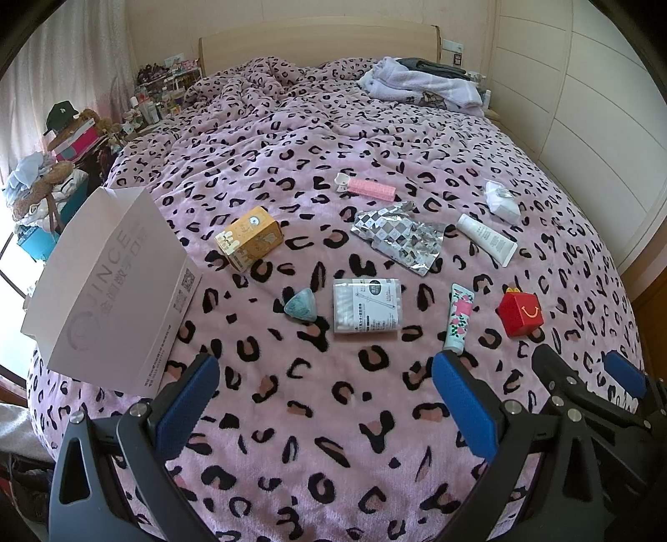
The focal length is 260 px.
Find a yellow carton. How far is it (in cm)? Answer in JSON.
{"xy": [249, 238], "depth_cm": 32.0}
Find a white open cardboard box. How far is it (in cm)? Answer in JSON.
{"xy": [113, 288], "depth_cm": 17.7}
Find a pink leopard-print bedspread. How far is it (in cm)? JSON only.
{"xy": [334, 417], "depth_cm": 24.6}
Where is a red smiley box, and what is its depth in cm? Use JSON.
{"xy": [521, 314], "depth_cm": 25.8}
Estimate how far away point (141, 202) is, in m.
0.195
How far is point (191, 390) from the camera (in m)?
0.082
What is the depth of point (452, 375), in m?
0.092
